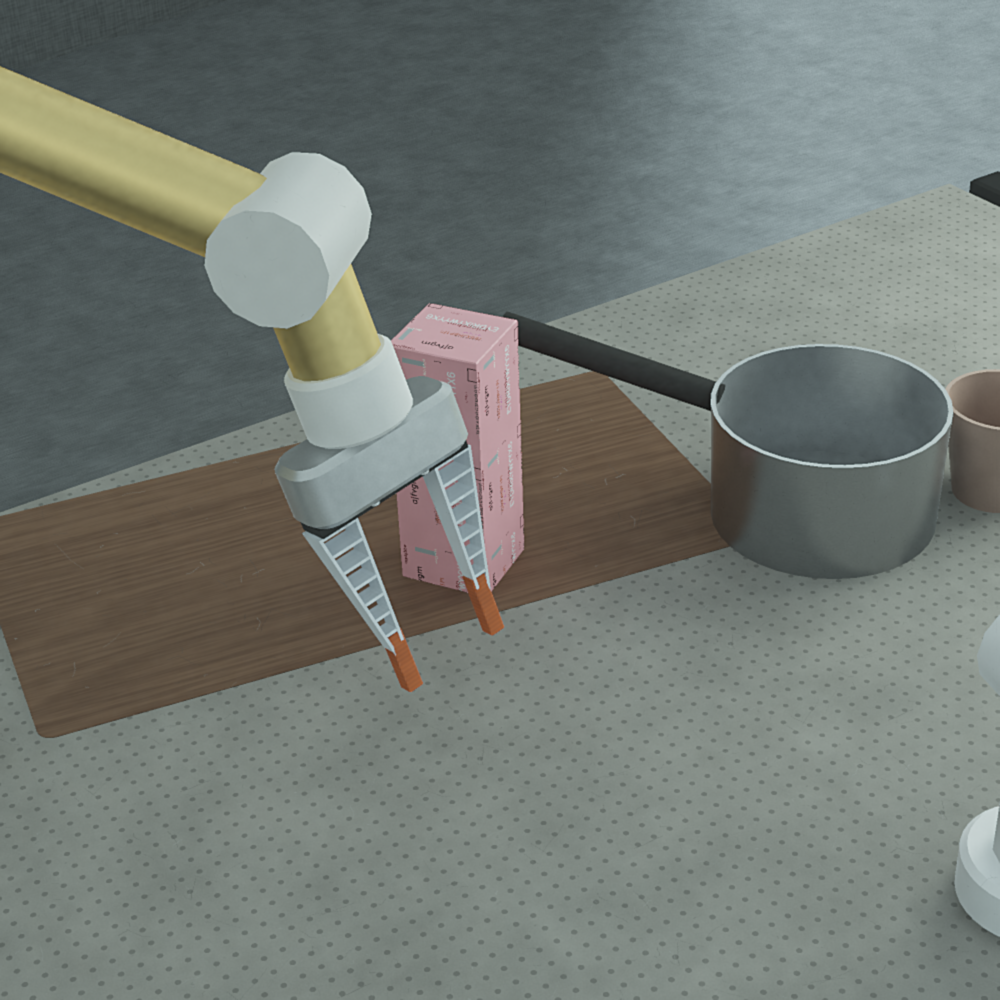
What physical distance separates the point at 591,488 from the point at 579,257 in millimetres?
1728

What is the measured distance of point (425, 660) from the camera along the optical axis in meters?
1.284

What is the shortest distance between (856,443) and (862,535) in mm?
157

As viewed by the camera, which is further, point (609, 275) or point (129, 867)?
point (609, 275)

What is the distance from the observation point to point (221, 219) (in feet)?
3.145

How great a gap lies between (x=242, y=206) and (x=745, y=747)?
484 mm

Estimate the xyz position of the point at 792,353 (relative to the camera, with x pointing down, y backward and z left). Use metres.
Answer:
(-0.109, -1.429, -0.219)

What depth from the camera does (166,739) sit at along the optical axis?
4.021 feet

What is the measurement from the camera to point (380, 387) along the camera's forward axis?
1.000 meters

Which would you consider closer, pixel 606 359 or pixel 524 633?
pixel 524 633

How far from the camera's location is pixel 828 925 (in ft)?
3.528

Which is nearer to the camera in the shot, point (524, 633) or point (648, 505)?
point (524, 633)

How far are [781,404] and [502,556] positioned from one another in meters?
0.260

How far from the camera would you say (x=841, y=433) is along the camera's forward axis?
1.464 m

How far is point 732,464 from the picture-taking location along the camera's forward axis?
1339 millimetres

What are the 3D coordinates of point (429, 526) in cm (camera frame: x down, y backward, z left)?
(1.8, -132.6, 4.9)

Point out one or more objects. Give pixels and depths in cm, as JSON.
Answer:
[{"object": "pot", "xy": [809, 425], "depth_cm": 146.4}]

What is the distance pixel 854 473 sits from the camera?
4.240 feet
